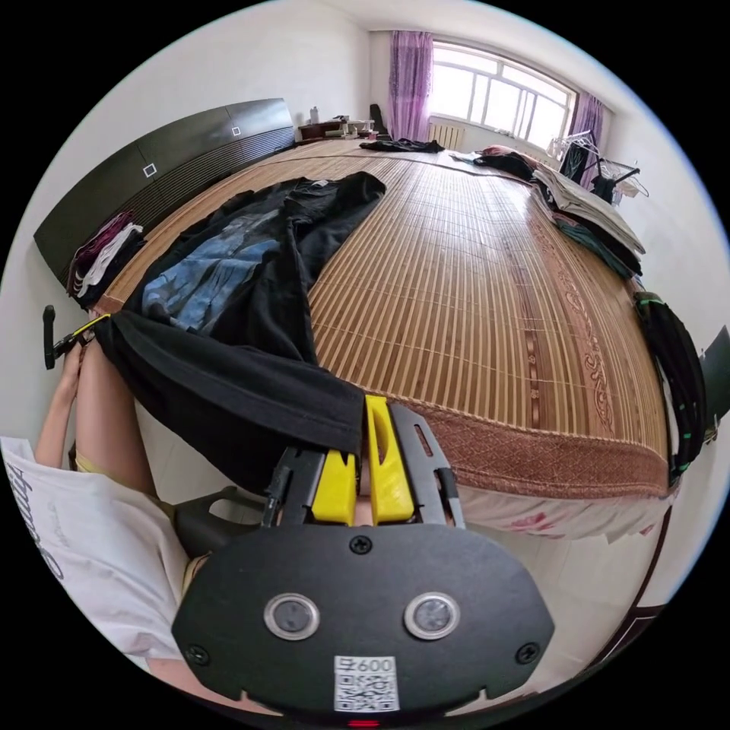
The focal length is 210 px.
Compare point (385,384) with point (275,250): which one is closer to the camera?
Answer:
point (385,384)
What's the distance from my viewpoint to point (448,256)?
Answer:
approximately 29 cm
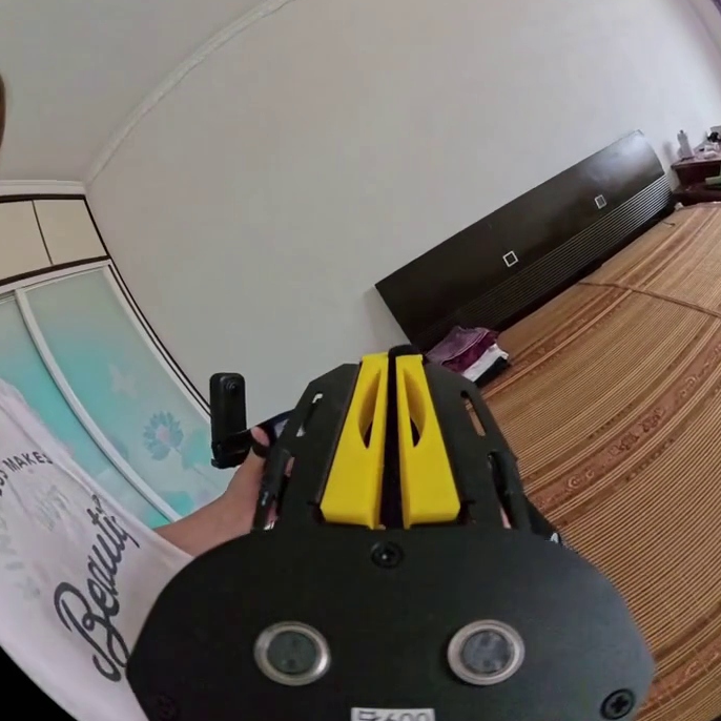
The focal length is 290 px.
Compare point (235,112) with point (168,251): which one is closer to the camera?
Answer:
point (235,112)
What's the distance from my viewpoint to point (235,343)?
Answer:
approximately 142 cm
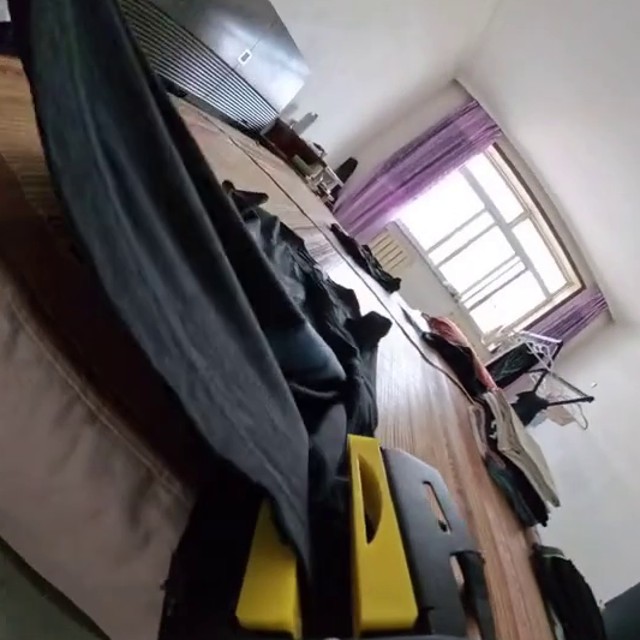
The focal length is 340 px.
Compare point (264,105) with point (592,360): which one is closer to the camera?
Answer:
point (264,105)
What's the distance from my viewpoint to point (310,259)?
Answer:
approximately 72 cm
